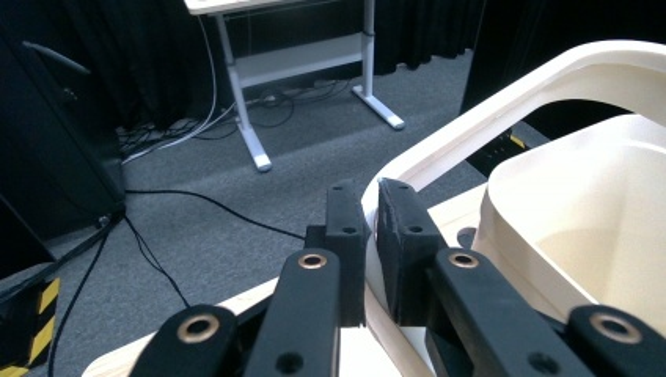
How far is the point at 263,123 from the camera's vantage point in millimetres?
1909

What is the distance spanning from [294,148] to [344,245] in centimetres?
168.3

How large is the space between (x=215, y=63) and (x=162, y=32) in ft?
0.89

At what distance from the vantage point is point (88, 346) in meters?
1.04

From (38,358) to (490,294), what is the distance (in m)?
1.41

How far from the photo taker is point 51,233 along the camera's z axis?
1272mm

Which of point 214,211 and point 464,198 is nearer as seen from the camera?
point 464,198

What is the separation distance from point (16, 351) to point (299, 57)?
1588 millimetres

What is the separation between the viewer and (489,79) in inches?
56.43

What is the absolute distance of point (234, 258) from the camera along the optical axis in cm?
126.5

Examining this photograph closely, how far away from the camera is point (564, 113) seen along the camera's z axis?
1.47 metres

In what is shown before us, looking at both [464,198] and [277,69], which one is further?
[277,69]

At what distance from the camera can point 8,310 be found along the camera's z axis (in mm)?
1097

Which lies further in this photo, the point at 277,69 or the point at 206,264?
the point at 277,69

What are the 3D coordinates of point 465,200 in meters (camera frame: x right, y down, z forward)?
(0.226, 0.018, 0.583)

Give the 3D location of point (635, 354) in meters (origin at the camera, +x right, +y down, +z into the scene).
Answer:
(0.044, 0.024, 0.050)

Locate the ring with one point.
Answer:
(550, 77)

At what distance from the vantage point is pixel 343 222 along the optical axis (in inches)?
3.33
